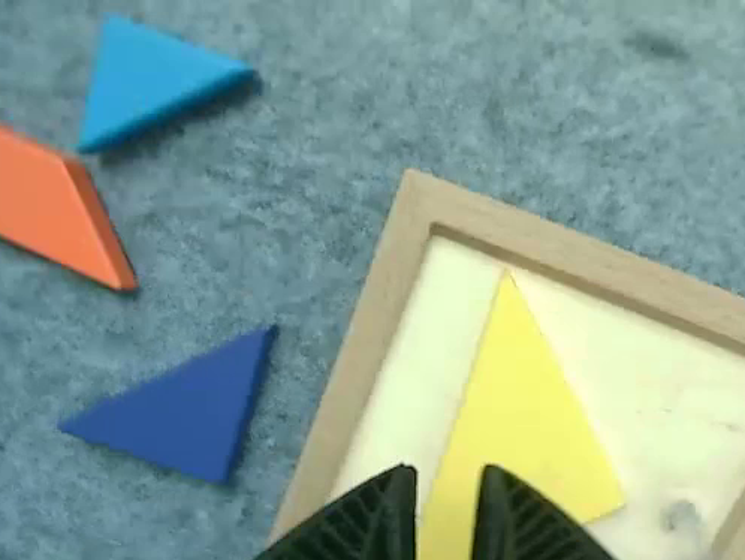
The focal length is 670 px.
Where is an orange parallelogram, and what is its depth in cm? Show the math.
Position in the image: (41, 202)
Endpoints: (28, 250), (71, 157)
Apparent size = √((71 − 28)² + (250 − 157)²) = 102 px
Physical size ≈ 2.5 cm
Distance = focal length × physical size ÷ apparent size = 670 × 2.5 ÷ 102 = 16.4 cm
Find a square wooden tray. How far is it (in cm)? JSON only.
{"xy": [639, 289], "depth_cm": 15.9}
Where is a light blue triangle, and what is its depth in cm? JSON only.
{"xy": [147, 78], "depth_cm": 15.3}
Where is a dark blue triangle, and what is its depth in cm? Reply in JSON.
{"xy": [192, 412], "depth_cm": 17.4}
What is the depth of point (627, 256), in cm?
15.8
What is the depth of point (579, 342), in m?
0.17
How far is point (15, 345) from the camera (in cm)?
18.4
